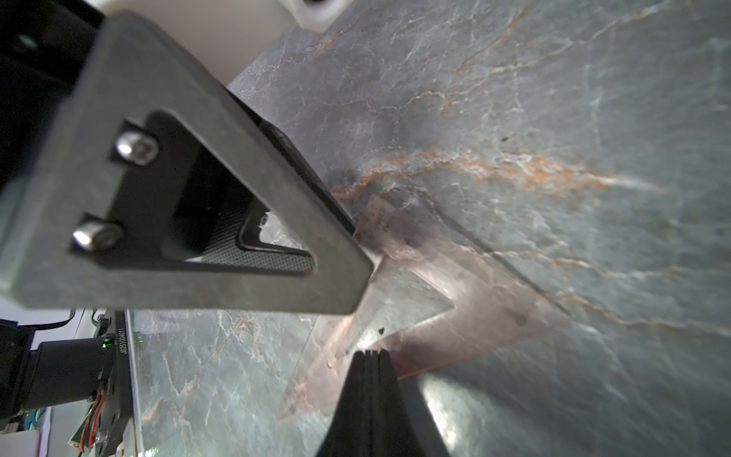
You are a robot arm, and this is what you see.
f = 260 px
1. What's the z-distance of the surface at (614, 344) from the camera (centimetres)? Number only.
6.4
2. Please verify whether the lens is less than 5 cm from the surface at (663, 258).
No.
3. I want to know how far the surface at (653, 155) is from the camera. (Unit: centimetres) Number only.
6.7
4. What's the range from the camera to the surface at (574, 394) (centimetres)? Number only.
6.7
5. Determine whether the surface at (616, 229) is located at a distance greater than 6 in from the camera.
No.
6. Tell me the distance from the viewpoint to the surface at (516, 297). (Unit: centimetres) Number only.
7.9
